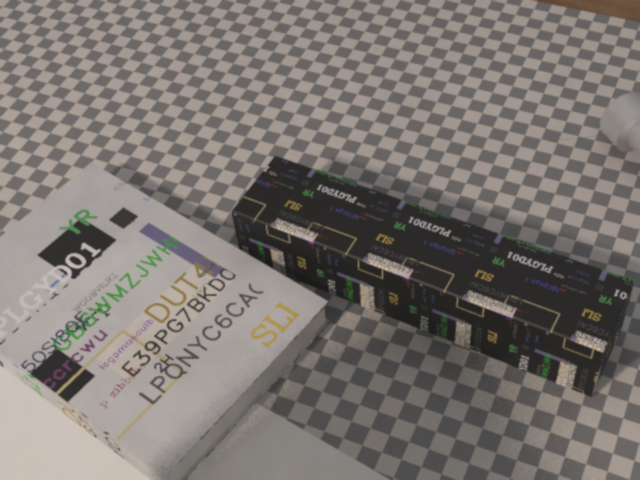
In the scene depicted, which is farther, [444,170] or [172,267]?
[444,170]

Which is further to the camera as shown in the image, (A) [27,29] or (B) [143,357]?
(A) [27,29]

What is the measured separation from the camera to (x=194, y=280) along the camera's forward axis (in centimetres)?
52.9

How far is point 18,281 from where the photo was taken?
537mm

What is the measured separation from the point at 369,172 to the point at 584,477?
0.221 metres

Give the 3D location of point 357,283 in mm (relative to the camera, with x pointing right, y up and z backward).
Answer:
(19, -22, -519)

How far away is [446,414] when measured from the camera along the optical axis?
1.602 ft

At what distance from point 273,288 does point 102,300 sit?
0.090 meters

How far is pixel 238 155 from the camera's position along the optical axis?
61.4 cm

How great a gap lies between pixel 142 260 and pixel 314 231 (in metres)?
0.097

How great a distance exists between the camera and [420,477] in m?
0.468

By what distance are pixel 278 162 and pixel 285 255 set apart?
5.3 centimetres

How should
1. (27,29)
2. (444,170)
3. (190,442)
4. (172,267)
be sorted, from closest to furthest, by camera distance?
1. (190,442)
2. (172,267)
3. (444,170)
4. (27,29)

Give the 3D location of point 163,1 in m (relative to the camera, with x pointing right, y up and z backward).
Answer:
(-0.112, 0.171, -0.720)

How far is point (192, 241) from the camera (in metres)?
0.546

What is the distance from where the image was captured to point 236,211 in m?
0.529

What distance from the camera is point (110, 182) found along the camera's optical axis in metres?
0.580
